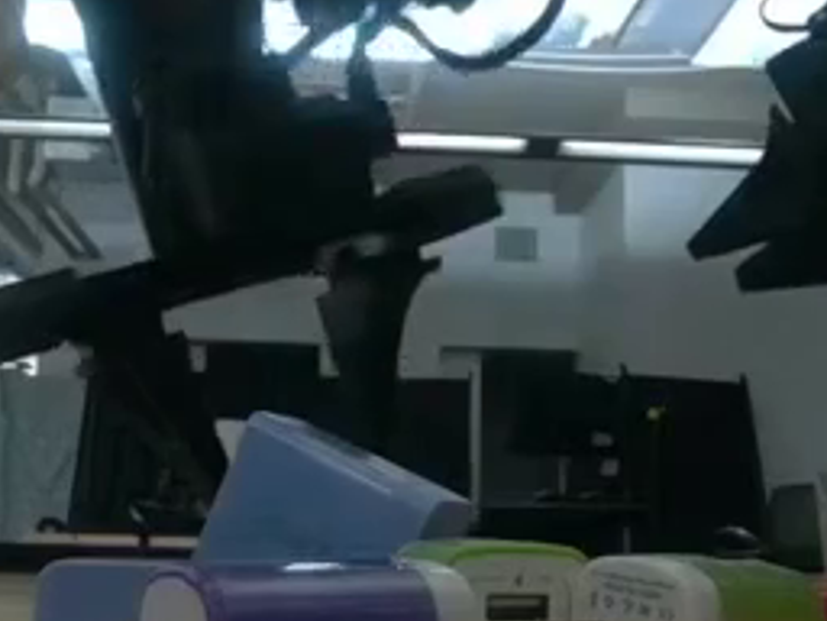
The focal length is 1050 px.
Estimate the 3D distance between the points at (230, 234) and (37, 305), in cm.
6.6
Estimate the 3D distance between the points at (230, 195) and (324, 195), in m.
0.026
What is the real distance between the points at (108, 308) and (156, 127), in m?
0.057
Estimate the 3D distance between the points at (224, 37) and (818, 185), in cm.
28.4
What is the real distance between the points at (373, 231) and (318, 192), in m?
0.085
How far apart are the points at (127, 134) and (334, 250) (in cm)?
7.9
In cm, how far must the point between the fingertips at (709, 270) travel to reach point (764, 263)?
3.5
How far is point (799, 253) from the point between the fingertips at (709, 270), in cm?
5.0
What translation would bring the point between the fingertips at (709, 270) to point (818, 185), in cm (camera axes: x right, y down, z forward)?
1.7, -2.4, -9.0
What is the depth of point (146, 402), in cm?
36.3
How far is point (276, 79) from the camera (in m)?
0.337
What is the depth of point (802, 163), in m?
0.475
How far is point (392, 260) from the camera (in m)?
0.364
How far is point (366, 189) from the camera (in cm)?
29.6
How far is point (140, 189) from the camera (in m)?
0.344
